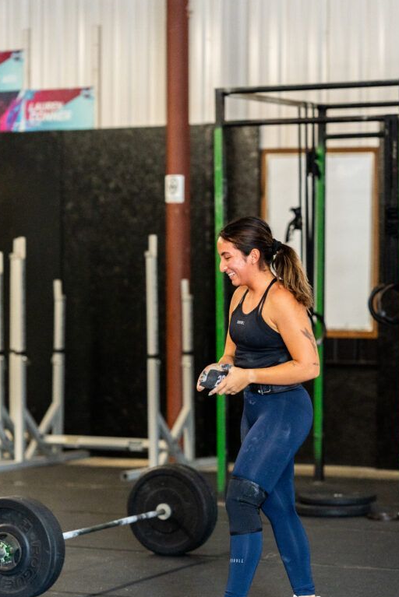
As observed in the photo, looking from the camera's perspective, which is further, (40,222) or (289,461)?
(40,222)

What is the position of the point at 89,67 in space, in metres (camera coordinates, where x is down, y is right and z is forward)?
(-1.56, -0.74, 8.43)

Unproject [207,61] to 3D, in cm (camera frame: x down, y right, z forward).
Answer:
(-154, 5, 811)

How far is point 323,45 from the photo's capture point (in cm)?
785

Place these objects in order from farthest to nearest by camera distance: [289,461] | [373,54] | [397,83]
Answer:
[373,54]
[397,83]
[289,461]

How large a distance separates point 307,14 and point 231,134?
0.89 meters

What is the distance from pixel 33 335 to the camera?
8.57 meters

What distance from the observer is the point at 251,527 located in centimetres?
390

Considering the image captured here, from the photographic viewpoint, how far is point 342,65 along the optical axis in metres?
7.81

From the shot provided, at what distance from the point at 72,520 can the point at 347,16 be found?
11.9ft

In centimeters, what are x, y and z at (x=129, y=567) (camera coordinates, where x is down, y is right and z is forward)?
(111, -29, 511)

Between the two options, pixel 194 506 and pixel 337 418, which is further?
pixel 337 418

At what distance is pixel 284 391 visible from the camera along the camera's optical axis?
3978mm

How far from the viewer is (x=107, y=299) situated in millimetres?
8365

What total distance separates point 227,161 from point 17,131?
1.58 m

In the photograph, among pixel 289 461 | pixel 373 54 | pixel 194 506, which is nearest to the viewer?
pixel 289 461

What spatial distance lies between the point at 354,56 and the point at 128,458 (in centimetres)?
305

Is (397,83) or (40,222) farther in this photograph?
(40,222)

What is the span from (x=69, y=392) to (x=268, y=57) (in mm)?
2618

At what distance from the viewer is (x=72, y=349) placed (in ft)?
27.8

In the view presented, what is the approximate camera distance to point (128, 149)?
8.27 metres

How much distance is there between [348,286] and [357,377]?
1.86 ft

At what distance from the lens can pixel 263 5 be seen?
8.00 m
